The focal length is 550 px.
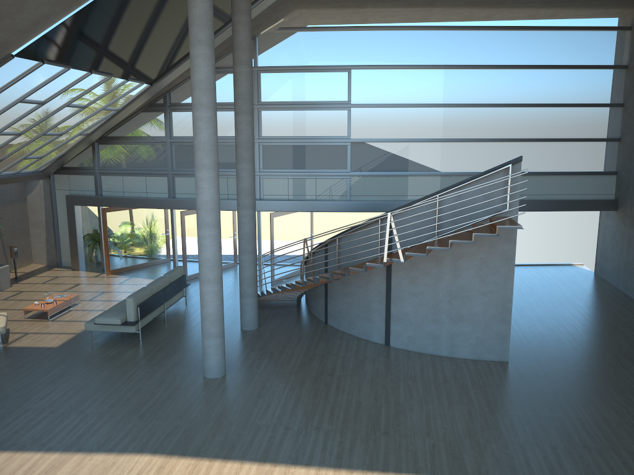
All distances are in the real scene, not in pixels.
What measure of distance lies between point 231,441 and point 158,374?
261 cm

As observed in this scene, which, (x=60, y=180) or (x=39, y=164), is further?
(x=60, y=180)

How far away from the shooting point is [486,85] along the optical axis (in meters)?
14.3

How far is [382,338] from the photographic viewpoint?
10.6m

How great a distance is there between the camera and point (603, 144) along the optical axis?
14707 millimetres

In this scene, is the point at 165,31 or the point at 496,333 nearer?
the point at 496,333

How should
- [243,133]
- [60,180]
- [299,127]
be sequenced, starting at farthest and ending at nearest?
[60,180]
[299,127]
[243,133]

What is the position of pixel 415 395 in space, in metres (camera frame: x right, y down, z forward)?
(1.54, 2.46, 8.54)

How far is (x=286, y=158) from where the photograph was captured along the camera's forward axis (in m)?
14.7

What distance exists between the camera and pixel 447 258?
31.8 feet

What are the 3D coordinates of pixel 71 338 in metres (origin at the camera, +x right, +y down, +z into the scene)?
(-4.91, 2.02, 10.98)

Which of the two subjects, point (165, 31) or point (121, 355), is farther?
point (165, 31)

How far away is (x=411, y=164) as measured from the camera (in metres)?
14.6

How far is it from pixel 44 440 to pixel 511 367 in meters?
7.37

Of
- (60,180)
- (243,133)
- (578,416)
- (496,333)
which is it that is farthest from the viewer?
(60,180)

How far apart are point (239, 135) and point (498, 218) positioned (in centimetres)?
509

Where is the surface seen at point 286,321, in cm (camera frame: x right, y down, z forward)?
(-67, 183, 1198)

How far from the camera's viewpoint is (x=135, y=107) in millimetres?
14420

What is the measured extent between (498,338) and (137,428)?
6.15 m

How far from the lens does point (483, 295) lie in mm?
9646

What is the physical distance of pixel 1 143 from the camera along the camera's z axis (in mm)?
12075

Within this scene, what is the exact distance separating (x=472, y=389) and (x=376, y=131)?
7786 mm

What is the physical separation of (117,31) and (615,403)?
10.2m
